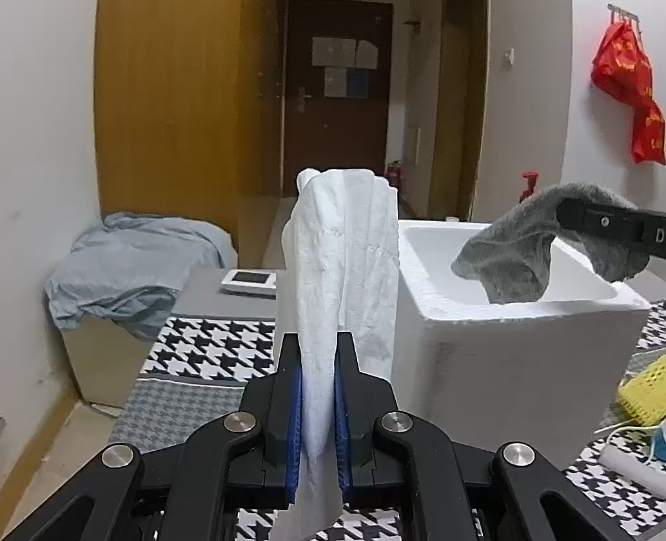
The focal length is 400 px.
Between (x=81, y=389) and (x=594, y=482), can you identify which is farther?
(x=81, y=389)

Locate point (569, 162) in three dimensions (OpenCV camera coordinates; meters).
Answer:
(0.956, -0.412, 1.348)

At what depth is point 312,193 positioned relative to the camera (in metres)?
0.14

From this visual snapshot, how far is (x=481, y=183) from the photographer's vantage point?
212.9cm

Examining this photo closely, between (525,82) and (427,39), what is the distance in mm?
1696

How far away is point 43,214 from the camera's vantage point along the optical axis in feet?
3.31

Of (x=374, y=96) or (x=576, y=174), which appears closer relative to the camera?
(x=576, y=174)

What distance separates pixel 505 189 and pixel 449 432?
1.88 metres

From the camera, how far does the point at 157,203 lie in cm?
143.4

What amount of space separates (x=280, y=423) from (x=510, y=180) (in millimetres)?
1994

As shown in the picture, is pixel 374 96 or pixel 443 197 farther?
pixel 374 96

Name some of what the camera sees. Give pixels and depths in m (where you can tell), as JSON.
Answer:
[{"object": "white cloth", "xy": [345, 258], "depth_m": 0.134}, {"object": "white foam box", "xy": [519, 348], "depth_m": 0.206}, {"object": "grey sock", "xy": [513, 255], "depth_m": 0.252}, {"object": "yellow sponge", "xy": [665, 383]}, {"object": "houndstooth mat", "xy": [210, 348], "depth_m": 0.428}]

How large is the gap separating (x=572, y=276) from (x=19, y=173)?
1.27 m

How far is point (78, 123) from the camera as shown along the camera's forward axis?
1151 mm

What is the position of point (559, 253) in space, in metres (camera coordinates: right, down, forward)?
(0.198, -0.012, 0.307)

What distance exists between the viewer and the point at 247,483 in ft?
0.21

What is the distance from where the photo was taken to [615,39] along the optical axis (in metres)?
1.08

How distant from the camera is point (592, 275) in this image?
26.1 centimetres
